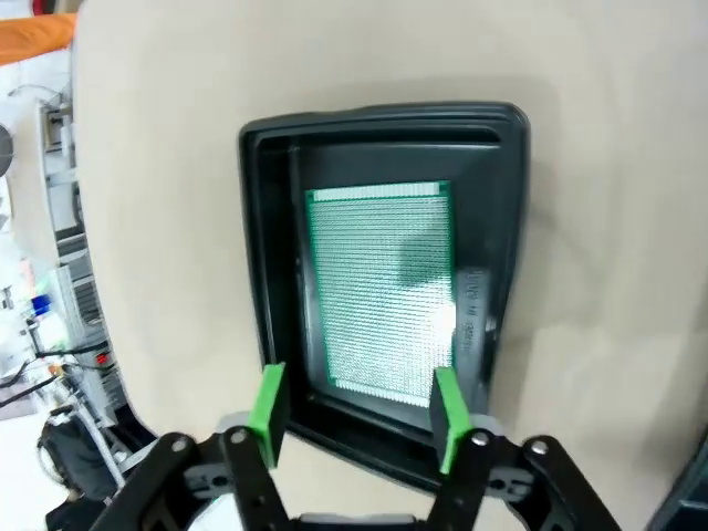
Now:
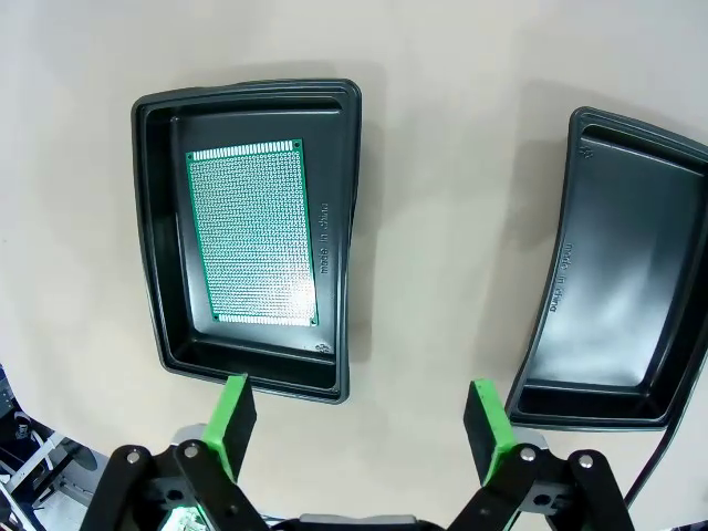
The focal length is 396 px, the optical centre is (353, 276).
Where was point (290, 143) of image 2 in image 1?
[436, 185]
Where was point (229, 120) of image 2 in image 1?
[359, 152]
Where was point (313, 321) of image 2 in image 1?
hidden
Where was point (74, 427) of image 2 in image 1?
hidden
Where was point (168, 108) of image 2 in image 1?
[284, 137]
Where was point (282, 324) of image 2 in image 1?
[408, 403]
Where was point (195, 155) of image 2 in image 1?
[316, 194]
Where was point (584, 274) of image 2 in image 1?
out of view
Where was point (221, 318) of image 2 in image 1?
[339, 383]
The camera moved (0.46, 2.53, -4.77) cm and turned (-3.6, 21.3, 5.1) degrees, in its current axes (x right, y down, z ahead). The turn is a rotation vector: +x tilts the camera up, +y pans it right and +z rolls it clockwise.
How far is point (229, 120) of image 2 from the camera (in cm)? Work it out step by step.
Same point in image 1: (359, 152)
Lens distortion: too large to triangulate
Estimated depth ≈ 22.1 cm
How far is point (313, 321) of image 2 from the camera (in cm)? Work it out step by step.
Same point in image 1: hidden, so can't triangulate
Estimated depth ≈ 25.9 cm
